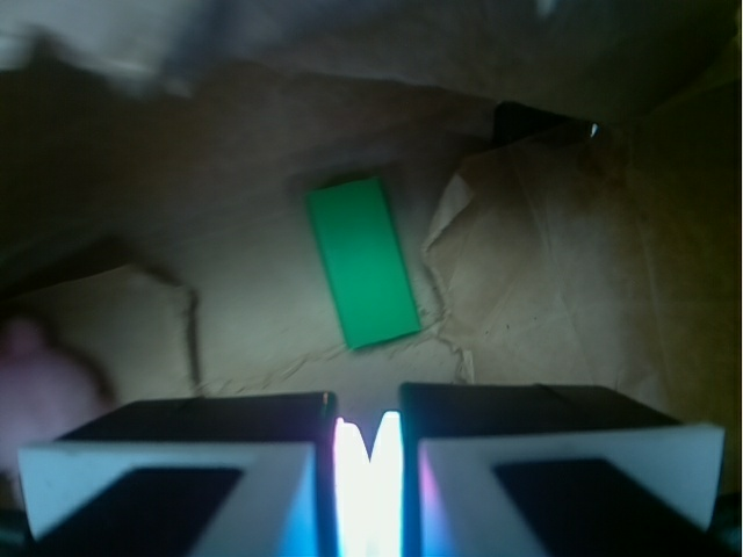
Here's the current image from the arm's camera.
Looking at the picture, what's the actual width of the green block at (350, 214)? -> 0.031 m.
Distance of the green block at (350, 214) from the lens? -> 0.157 m.
